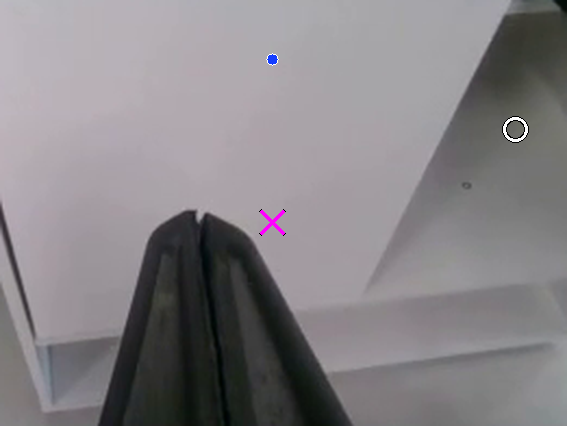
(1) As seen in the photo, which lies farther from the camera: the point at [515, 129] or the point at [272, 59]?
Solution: Of the point at [515, 129] and the point at [272, 59], the one farther from the camera is the point at [515, 129].
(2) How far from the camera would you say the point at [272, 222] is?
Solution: From the lens, the point at [272, 222] is about 43.4 centimeters away.
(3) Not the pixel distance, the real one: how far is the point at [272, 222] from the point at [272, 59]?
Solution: The straight-line distance between the point at [272, 222] and the point at [272, 59] is 12.3 centimeters.
